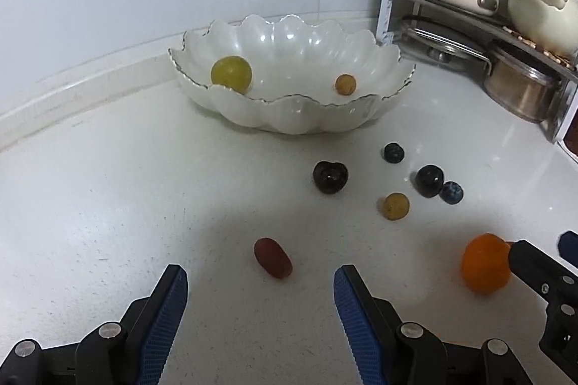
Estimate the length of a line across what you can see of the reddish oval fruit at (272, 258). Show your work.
Actual size ≈ 3.2 cm
Endpoints: (257, 240), (287, 276)
Size in the image = √((287 − 257)² + (276 − 240)²) = 47 px
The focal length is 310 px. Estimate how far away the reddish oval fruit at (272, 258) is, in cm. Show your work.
Distance = focal length × actual size / size in the image = 310 × 3.2 / 47 = 21.1 cm
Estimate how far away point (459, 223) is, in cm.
23.6
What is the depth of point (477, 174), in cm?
28.2
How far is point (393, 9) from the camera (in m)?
0.486
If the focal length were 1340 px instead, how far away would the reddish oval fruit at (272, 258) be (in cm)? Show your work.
Distance = focal length × actual size / size in the image = 1340 × 3.2 / 47 = 91.2 cm
